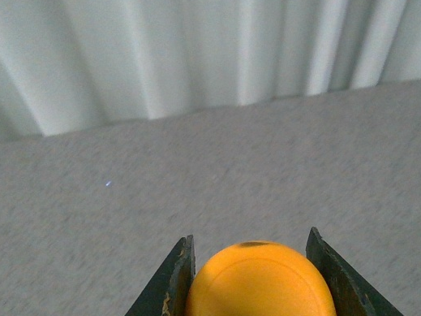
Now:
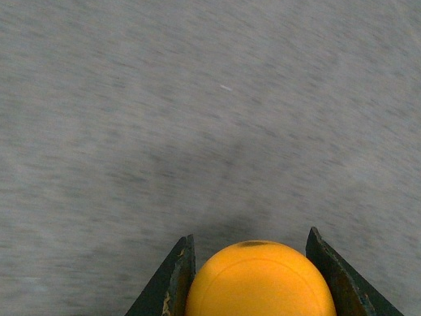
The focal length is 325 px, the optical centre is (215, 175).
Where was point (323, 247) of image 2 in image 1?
on the gripper
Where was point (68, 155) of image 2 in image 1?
[375, 218]
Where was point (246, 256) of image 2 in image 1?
moved
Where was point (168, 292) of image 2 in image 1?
on the gripper
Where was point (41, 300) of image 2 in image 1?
[395, 280]
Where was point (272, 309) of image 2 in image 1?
moved
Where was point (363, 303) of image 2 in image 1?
on the gripper
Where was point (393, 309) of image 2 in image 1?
on the gripper
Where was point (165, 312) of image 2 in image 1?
on the gripper
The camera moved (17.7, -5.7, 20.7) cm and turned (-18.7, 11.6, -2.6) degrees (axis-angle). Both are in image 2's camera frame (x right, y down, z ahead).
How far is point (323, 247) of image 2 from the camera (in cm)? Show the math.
In image 1: it moves with the camera, so can't triangulate
Depth ≈ 8.8 cm
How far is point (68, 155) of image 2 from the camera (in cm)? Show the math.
In image 1: (375, 218)
Lens distortion: small
Corrected for the turn = (375, 218) rotated by (18.7, -11.6, 2.6) degrees = (301, 117)
Parallax in x = 301 - 68 = 233 px
Pixels from centre = 301 - 215 = 86 px
Depth = (focal length × move right - pixels from centre × move ahead) / parallax = (325 × 17.7 - 86 × 20.7) / 233 = (5752.5 - 1780.2) / 233 = 3972.3 / 233 = 17.0 cm
